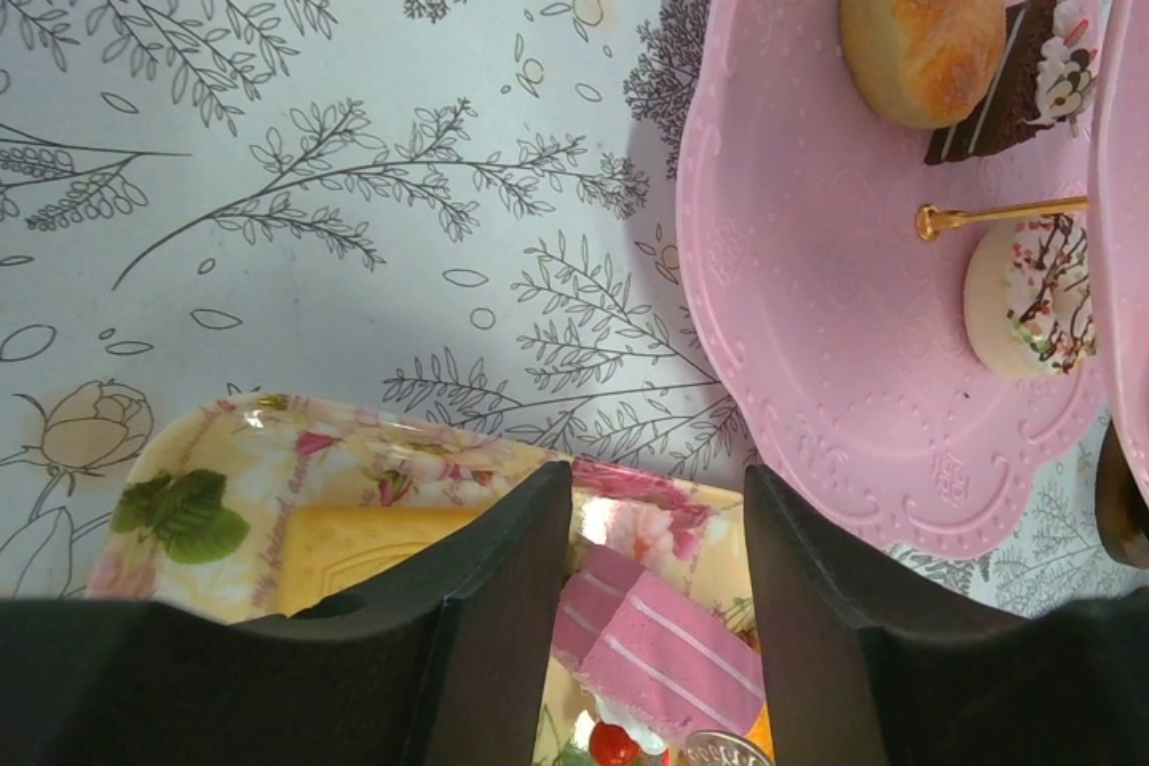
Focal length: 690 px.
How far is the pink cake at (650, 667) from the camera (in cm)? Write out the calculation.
Actual size ≈ 3.2 cm
Edges: (624, 707), (693, 603)
Size in pixels = √((693 − 624)² + (707 − 603)²) = 125 px
Depth = focal length × actual size ÷ size in pixels = 690 × 3.2 ÷ 125 = 17.7 cm
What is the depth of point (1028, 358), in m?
0.270
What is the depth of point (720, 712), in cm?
18.1
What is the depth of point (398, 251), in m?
0.166
